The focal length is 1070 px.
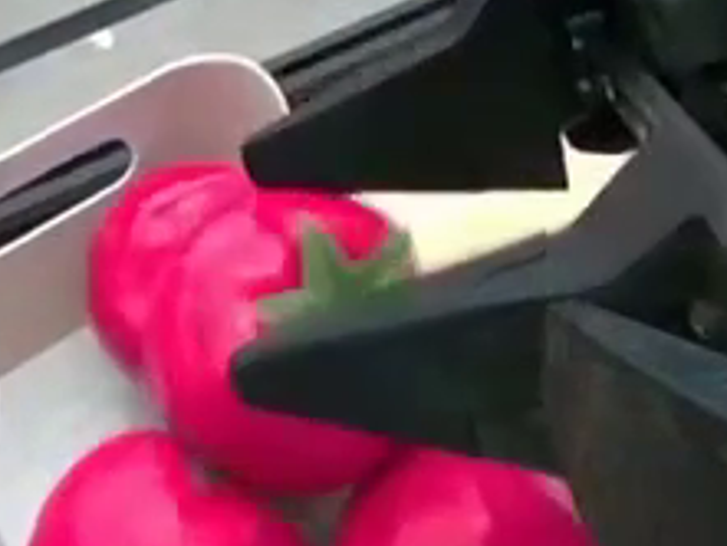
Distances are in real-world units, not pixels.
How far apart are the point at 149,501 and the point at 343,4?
1529mm

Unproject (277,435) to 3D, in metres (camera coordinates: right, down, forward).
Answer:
(-0.019, 0.034, 0.231)

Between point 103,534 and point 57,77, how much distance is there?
149.6 cm

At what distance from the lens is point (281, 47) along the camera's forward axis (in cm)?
163.9

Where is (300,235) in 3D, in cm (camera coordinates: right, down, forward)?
(-1.5, -0.9, 24.1)

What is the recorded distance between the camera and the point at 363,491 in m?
0.25

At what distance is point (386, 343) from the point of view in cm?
16.5

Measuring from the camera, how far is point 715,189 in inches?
5.63

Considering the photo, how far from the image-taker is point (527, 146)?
0.26 m

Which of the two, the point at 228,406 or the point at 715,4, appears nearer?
the point at 715,4

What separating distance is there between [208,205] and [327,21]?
143.7 cm

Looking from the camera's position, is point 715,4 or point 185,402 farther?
point 185,402

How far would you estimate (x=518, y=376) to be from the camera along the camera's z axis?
0.537 feet

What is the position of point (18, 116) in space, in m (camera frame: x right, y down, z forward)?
(-0.533, -0.240, 1.576)

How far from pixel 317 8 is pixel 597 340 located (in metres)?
1.65

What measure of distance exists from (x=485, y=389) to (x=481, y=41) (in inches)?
3.95

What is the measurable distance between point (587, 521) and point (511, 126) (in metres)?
0.16

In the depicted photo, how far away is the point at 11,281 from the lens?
1.019 ft

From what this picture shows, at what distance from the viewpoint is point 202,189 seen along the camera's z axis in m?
0.29

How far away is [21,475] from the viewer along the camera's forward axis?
12.31 inches
